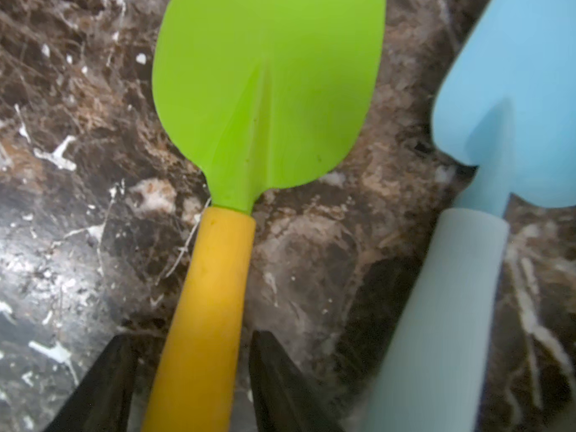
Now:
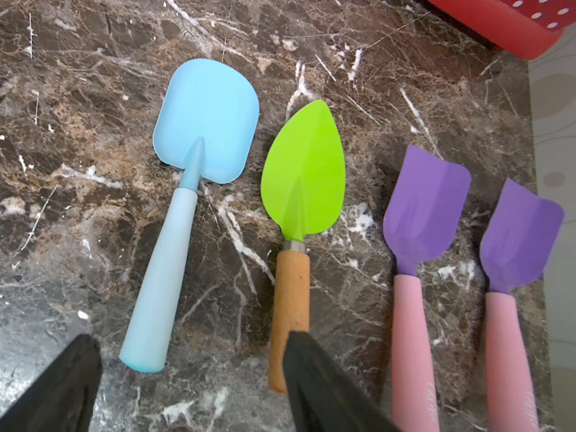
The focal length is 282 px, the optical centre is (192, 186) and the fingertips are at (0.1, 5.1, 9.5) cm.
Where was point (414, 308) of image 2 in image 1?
out of view
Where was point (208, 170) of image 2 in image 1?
[528, 179]
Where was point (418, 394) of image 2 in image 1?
out of view
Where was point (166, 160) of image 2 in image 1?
[442, 144]
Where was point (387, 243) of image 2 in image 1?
out of view
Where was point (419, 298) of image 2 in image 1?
out of view
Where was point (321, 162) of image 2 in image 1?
out of view
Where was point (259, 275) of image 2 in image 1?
[554, 379]
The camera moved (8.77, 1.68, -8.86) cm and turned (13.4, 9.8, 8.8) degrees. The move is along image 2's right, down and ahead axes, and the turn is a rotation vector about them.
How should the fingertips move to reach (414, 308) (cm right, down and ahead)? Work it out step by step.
In image 1: out of view, so can't triangulate
Depth ≈ 21.1 cm
Right of the camera ≈ 16.6 cm
Down from the camera ≈ 8.5 cm
From the fingertips = (right, down, depth) − fingertips = (16.6, 8.5, 21.1) − (0.1, 5.1, 9.5) = (16.5, 3.4, 11.6) cm
Between the fingers? no
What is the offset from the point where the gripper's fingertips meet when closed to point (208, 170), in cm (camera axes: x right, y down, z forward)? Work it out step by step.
In image 1: (528, 179)
Lens distortion: small
Corrected for the turn = (528, 179) rotated by (-13.4, -9.8, -8.8) degrees = (431, 201)
Disparity in x = 431 − 208 = 223 px
Pixels from centre = 431 − 192 = 239 px
Depth = (focal length × move right − pixels from centre × move ahead) ÷ disparity = (282 × 8.77 − 239 × (-8.86)) ÷ 223 = (2473.14 − (-2117.54)) ÷ 223 = 4590.68 ÷ 223 = 20.6 cm
Right of the camera = (x − centre x) × depth ÷ focal length = (208 − 192) × 20.6 ÷ 282 = 1.2 cm
Down from the camera = (y − centre y) × depth ÷ focal length = (170 − 186) × 20.6 ÷ 282 = -1.2 cm
From the fingertips = (right, down, depth) − fingertips = (1.2, -1.2, 20.6) − (0.1, 5.1, 9.5) = (1.1, -6.3, 11.1) cm
Between the fingers? no
